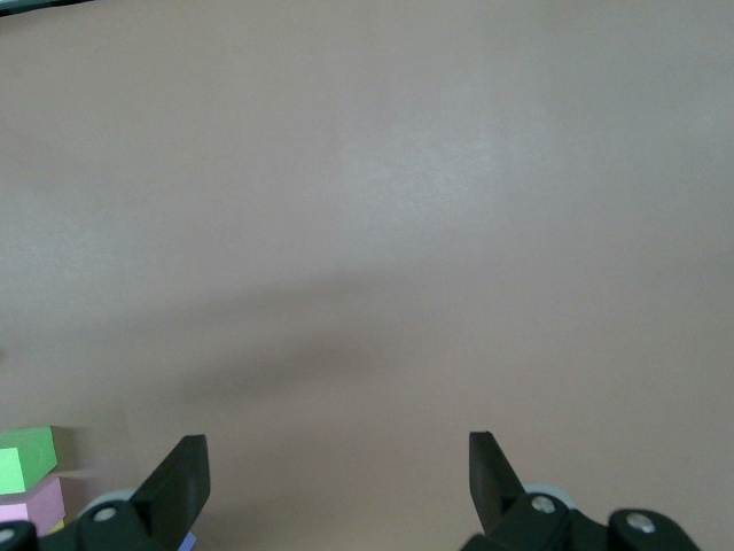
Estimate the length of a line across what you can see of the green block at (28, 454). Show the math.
Actual size ≈ 8.2 cm
Opposite edges: (28, 428), (28, 489)
Apparent size = 489 - 428 = 61 px
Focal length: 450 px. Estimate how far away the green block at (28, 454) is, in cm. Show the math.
Depth = focal length · actual size / apparent size = 450 · 8.2 / 61 = 60.5 cm
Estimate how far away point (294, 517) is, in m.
0.636
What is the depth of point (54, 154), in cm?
57.8
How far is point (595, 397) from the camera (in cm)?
61.7
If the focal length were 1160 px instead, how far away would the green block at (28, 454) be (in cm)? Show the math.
Depth = focal length · actual size / apparent size = 1160 · 8.2 / 61 = 155.9 cm
